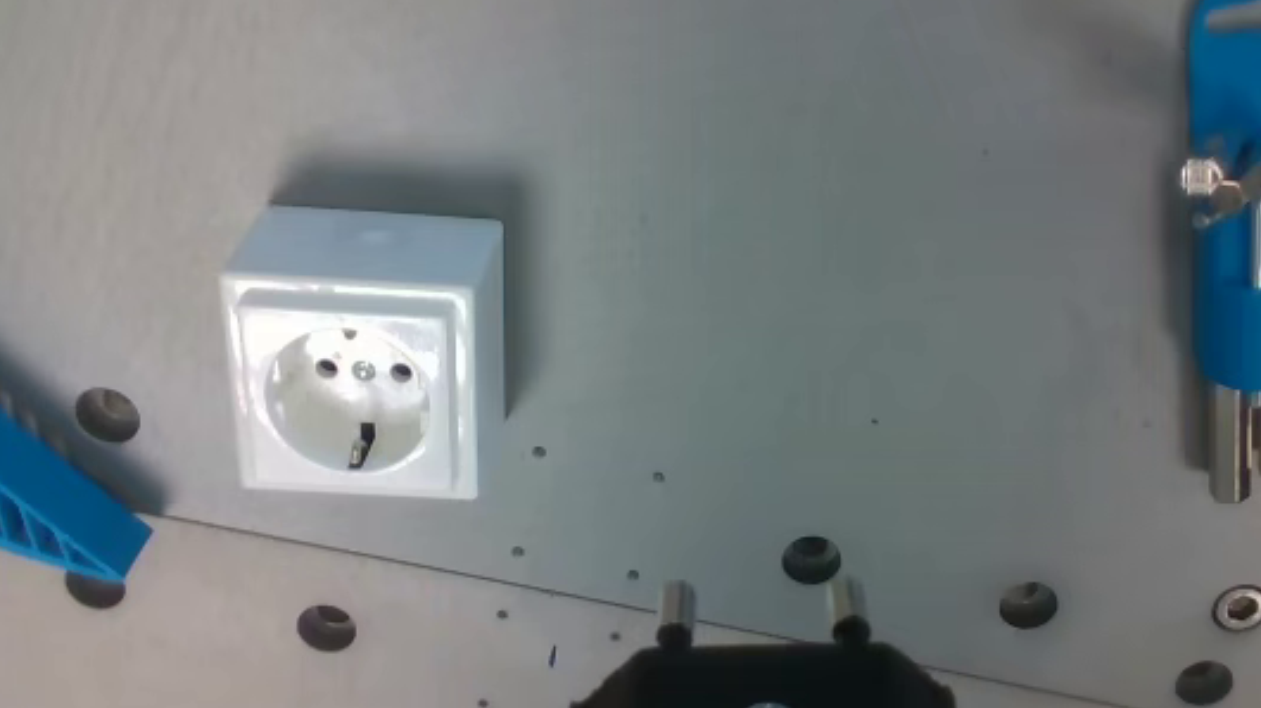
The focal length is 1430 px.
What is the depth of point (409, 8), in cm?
36.2
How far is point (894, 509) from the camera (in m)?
0.430
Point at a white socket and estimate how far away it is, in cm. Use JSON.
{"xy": [362, 317], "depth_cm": 34.9}
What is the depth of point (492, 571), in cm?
43.9
